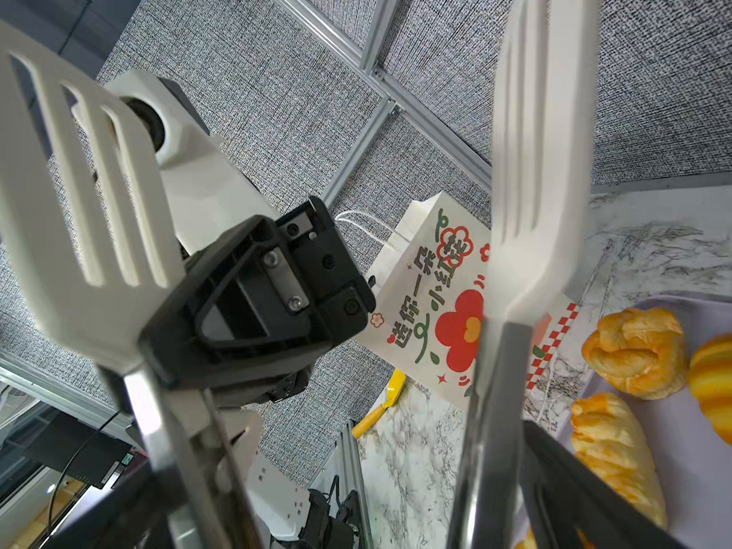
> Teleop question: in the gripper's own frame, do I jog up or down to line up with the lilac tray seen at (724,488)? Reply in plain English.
Shift down.
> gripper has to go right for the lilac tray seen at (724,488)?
yes
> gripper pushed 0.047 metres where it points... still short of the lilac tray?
yes
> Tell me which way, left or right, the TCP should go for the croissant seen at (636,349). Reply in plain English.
Easy: right.
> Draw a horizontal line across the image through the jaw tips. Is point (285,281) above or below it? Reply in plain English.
In the image, point (285,281) is above the jaw tips.
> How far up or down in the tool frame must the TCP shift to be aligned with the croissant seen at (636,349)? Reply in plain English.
You'd move 0.121 metres down.
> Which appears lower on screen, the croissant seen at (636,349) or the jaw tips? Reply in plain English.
The jaw tips are lower in the photo.
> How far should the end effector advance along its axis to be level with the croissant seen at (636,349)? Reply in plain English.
0.183 metres or so.
